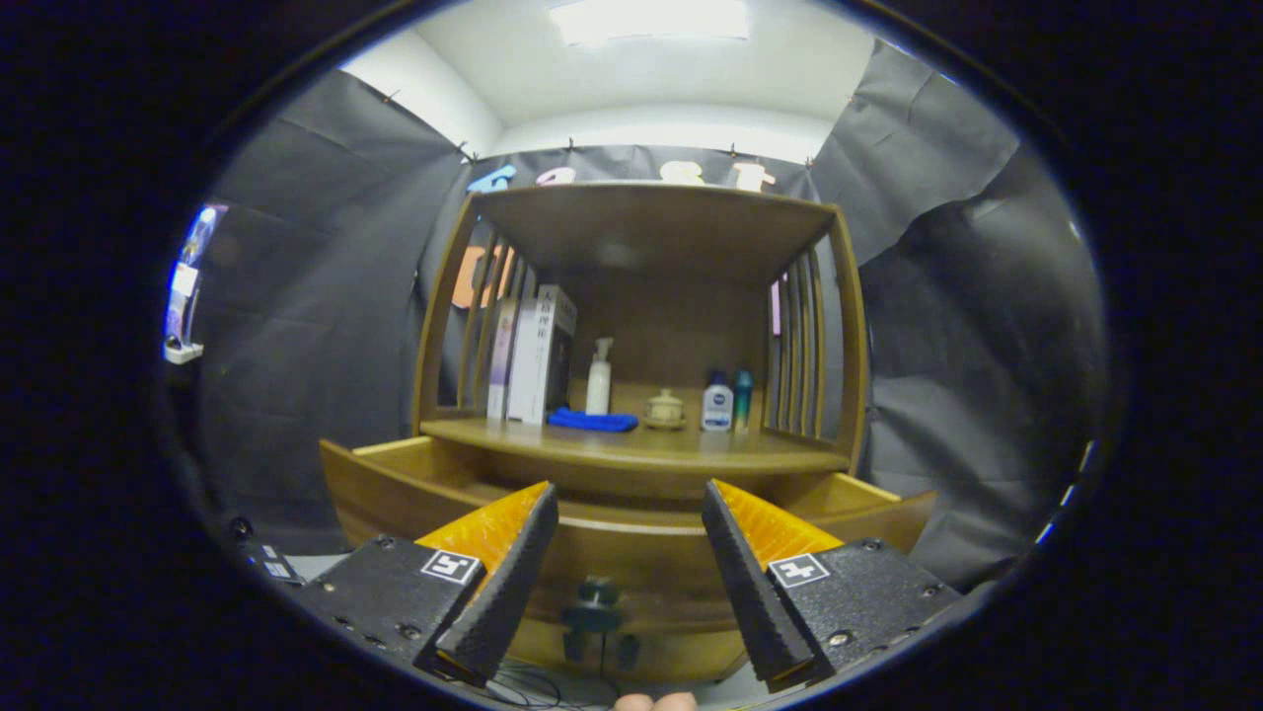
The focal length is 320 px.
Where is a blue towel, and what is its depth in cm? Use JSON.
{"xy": [607, 423], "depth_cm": 51.6}
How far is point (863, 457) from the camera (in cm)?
78.4
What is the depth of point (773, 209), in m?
0.37
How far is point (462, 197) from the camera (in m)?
1.08
